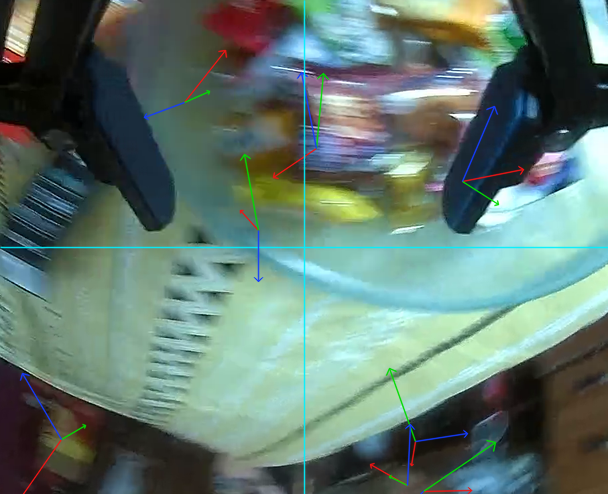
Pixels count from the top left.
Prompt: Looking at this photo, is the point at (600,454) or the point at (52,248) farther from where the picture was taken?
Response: the point at (600,454)

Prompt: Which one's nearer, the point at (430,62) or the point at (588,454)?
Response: the point at (430,62)

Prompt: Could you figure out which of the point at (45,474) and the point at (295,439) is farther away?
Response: the point at (45,474)

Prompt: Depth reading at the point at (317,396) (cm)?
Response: approximately 74.0 cm

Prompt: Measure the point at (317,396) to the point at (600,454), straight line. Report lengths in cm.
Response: approximately 72.3 cm

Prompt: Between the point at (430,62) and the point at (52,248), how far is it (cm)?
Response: approximately 34.3 cm

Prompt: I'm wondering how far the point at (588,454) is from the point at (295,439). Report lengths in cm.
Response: approximately 76.1 cm

